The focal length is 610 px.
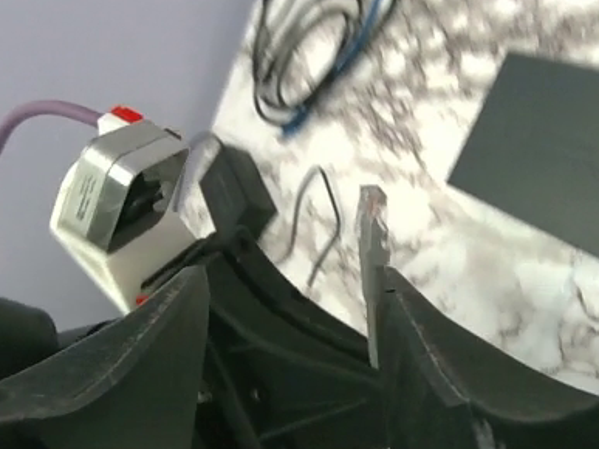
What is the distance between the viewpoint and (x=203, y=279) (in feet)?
0.469

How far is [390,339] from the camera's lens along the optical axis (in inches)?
4.63

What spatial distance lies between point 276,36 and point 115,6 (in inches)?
7.33

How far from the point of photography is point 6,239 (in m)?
0.707

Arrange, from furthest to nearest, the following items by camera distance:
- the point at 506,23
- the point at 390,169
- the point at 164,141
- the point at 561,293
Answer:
the point at 390,169, the point at 506,23, the point at 561,293, the point at 164,141

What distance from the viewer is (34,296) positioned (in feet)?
2.439

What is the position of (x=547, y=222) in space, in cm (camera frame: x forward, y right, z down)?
(34.7, 14.3, -0.1)

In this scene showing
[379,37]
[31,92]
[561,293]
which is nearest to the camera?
[561,293]

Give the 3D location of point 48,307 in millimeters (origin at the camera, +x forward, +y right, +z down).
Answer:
(760, -310, 102)

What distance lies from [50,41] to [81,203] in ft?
1.693

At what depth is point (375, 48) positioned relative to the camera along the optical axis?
53.9 centimetres

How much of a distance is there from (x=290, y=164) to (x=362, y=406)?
39.2 centimetres

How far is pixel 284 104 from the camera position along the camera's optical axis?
1.998 feet

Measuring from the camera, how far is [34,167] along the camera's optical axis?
695mm

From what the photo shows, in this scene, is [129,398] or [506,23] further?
[506,23]

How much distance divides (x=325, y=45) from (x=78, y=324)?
47.1 cm

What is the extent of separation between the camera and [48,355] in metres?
0.268

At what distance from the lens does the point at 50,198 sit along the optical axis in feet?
2.343

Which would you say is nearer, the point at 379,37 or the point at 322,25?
the point at 379,37

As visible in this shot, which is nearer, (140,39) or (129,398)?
(129,398)

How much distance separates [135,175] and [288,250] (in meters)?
0.368

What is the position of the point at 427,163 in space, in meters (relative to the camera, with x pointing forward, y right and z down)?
(0.462, 0.098, -0.047)

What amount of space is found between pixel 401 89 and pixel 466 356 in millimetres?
438
